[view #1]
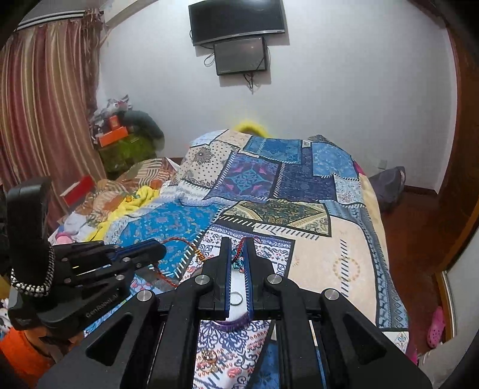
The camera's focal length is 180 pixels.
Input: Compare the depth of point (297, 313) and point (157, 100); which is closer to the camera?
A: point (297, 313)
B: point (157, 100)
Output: A
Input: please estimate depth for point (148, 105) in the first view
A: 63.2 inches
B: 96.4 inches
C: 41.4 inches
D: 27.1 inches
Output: A
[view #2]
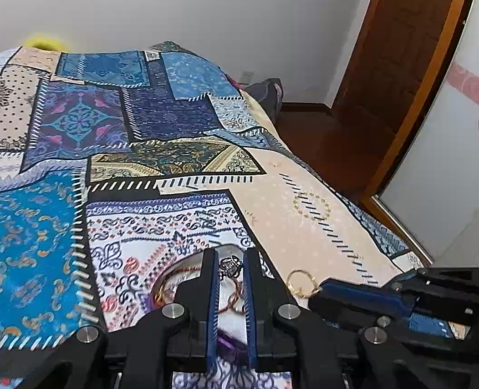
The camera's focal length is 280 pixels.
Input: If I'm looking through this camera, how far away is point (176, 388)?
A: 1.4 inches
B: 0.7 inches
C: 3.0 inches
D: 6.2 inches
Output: D
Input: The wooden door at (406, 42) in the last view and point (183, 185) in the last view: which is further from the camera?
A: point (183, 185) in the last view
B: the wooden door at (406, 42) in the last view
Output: B
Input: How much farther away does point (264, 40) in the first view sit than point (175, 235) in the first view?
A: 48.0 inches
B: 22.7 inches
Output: B
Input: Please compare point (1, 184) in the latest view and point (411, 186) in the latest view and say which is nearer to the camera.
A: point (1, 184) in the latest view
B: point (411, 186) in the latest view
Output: A
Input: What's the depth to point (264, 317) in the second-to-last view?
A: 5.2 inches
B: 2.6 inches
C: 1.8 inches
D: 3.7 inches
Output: B
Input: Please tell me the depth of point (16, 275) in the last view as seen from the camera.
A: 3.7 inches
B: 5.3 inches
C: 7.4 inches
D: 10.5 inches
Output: C
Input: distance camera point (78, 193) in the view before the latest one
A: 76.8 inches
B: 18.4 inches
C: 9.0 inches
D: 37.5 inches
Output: D
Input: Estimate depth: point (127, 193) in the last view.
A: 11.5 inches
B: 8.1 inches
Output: A
